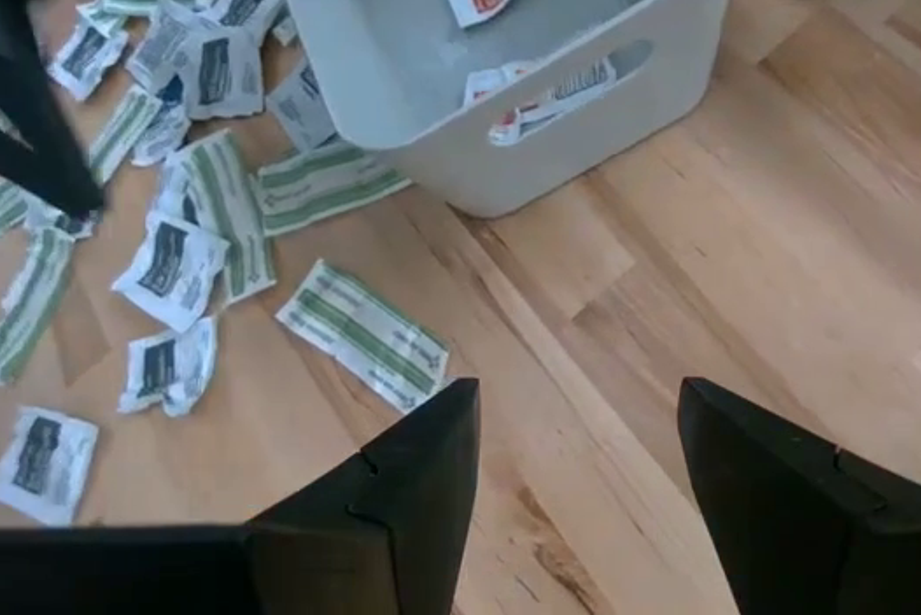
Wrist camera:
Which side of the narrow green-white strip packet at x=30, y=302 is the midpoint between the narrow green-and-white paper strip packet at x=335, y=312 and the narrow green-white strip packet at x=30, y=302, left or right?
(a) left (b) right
b
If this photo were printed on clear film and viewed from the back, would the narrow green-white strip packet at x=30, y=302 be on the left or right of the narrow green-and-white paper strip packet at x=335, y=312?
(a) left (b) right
b
